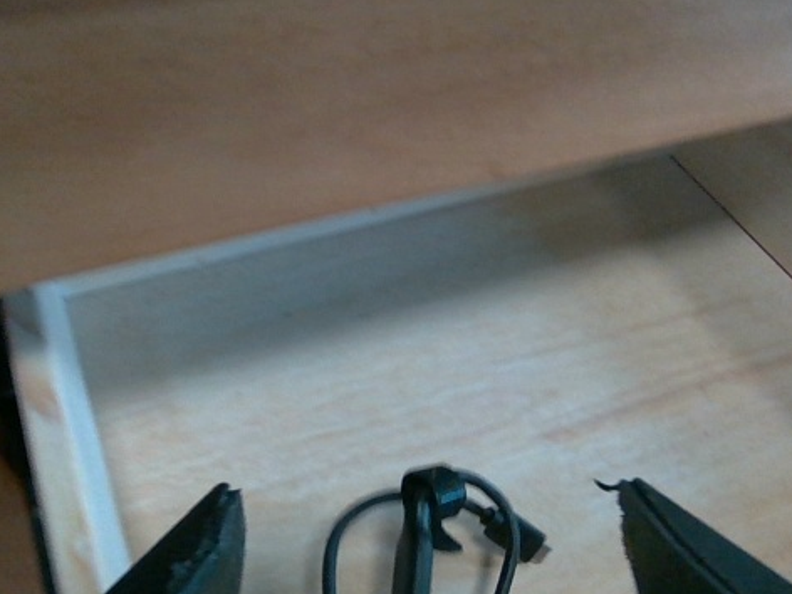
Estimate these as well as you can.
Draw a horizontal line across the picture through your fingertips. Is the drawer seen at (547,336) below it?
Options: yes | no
no
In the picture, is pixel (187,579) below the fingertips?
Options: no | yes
yes
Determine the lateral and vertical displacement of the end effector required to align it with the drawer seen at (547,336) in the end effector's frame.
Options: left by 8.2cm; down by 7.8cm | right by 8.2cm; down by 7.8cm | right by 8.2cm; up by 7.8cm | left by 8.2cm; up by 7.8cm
right by 8.2cm; down by 7.8cm
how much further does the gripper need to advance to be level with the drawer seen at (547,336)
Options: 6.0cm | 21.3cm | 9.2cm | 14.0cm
21.3cm
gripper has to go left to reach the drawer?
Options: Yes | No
No
